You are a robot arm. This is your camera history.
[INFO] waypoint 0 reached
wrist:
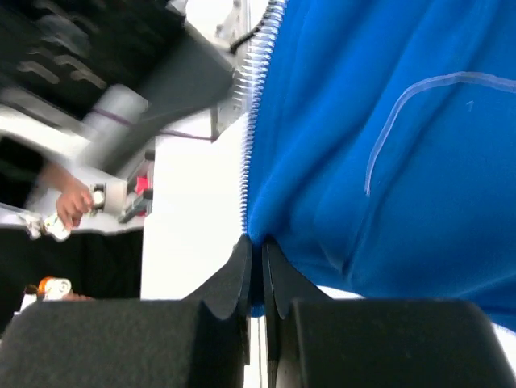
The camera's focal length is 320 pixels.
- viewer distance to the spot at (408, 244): 14.1 centimeters
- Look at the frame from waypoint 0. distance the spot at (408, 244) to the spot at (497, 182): 4.4 centimeters
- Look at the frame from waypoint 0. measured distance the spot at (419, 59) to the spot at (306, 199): 8.7 centimeters
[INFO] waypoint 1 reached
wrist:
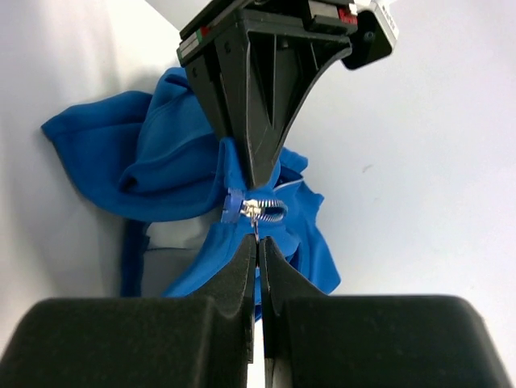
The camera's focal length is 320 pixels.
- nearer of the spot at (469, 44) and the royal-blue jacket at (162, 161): The royal-blue jacket at (162, 161)
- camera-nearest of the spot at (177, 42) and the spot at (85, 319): The spot at (85, 319)
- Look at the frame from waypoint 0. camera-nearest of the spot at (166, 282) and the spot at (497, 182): The spot at (497, 182)
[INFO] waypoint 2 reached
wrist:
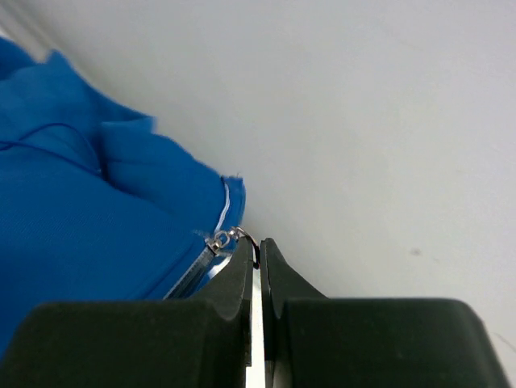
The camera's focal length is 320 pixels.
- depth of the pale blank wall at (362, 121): 28.3 centimeters
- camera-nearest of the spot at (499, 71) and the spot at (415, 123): The spot at (499, 71)
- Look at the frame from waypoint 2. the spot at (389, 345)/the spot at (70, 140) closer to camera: The spot at (389, 345)
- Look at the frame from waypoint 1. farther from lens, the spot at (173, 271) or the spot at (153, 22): The spot at (153, 22)
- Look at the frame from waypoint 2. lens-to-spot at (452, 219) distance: 29.3 centimeters
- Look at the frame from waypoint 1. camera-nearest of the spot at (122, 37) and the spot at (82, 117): The spot at (82, 117)
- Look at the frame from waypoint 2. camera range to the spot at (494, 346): 34.6 centimeters
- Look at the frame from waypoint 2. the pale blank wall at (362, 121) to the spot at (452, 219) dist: 12.4 centimeters
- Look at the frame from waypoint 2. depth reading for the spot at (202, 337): 3.2 centimeters
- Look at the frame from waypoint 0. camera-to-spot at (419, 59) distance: 15.0 centimeters
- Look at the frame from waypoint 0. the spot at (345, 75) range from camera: 15.4 centimeters
